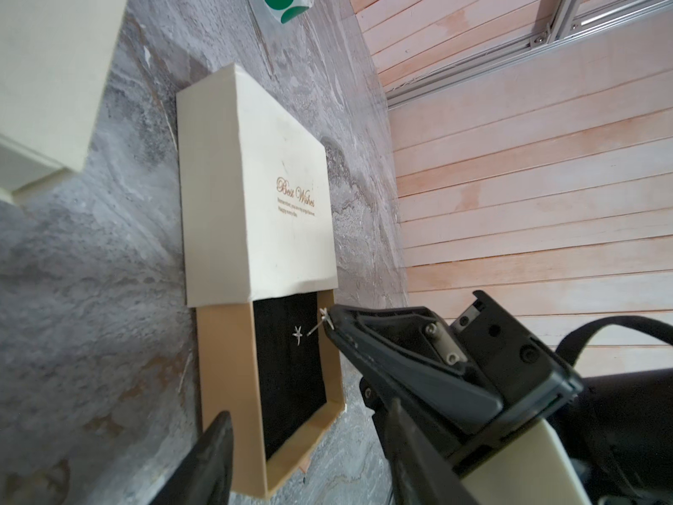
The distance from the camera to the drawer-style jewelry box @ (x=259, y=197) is twelve centimetres.
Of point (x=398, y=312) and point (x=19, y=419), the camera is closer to point (x=19, y=419).
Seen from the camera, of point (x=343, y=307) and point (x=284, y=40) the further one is point (x=284, y=40).
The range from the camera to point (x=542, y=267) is seventy centimetres.
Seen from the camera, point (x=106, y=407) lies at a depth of eight centimetres.
